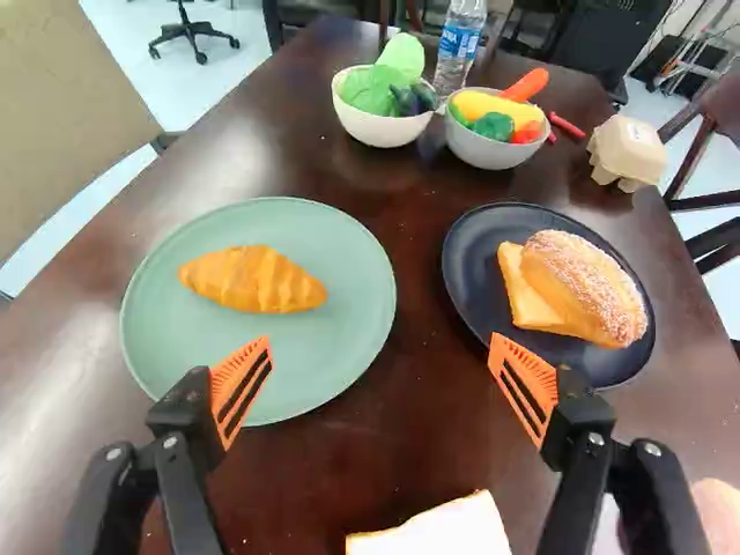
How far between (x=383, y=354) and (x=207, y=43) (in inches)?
129.84

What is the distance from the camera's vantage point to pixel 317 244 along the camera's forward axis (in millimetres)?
327

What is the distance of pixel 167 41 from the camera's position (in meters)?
2.097

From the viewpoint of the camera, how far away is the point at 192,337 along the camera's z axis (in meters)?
0.254

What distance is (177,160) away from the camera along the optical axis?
0.385 m

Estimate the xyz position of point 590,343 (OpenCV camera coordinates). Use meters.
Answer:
(0.226, 0.060, 0.297)

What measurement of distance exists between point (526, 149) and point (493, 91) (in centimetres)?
16.0

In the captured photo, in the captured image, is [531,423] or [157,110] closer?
[531,423]

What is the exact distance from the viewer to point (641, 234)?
41.5cm

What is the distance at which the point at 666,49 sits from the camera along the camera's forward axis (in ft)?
8.158

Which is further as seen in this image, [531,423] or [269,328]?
[269,328]

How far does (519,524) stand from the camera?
212mm

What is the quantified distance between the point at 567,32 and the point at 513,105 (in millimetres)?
2760

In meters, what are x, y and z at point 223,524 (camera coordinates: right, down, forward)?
(-0.114, 0.169, 0.193)

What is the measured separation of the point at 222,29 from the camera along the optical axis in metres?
2.468

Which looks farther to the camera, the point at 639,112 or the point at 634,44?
the point at 639,112

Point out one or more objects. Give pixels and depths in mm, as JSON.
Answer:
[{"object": "sugared bun", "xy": [584, 289], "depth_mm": 256}, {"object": "green plate", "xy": [312, 377], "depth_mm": 246}, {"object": "egg carton", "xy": [627, 150], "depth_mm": 428}, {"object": "dark blue plate", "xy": [470, 285], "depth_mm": 321}, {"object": "bread slice", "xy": [519, 303], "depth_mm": 299}, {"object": "croissant", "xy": [253, 280], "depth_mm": 250}]

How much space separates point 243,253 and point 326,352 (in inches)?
4.82
